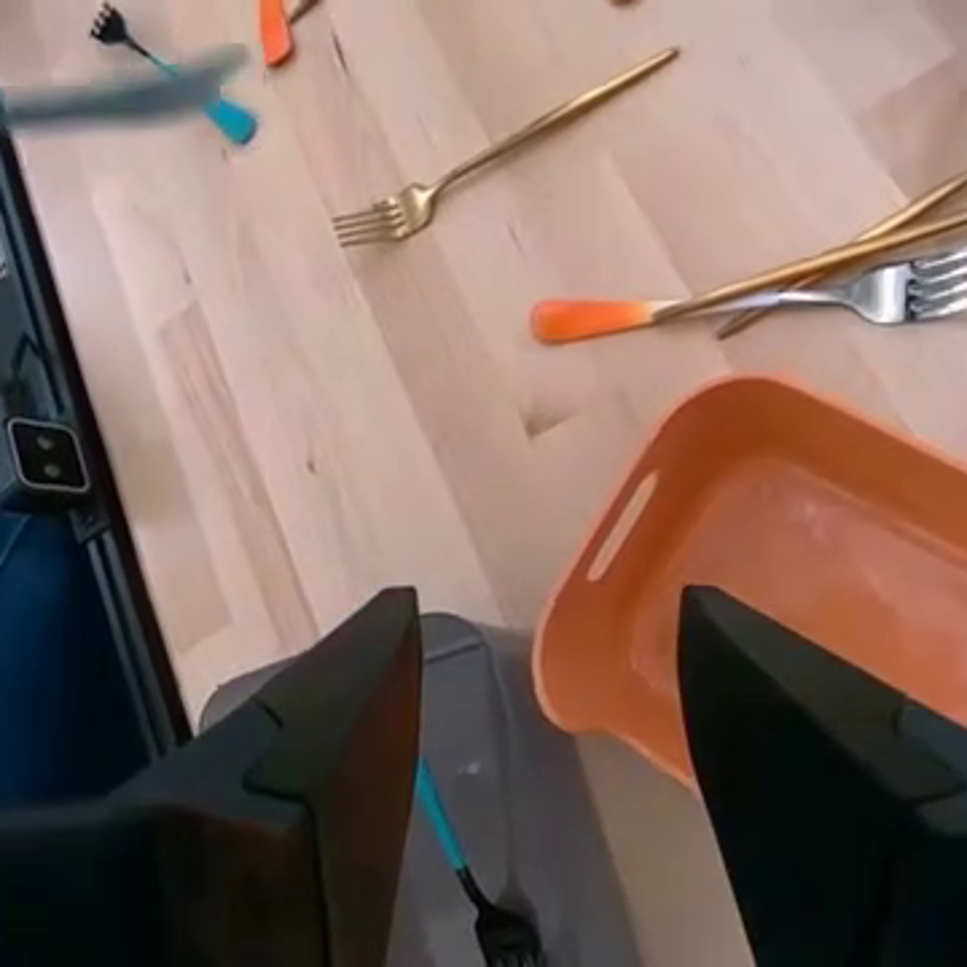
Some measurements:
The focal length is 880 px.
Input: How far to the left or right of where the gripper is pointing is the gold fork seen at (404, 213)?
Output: Left: 4.7 cm
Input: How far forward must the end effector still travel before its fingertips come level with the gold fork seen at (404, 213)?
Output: 37.8 cm
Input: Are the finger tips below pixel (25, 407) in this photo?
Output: Yes
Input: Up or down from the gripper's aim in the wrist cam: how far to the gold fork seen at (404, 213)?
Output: Up: 2.6 cm
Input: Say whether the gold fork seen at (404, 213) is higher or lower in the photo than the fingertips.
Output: Higher
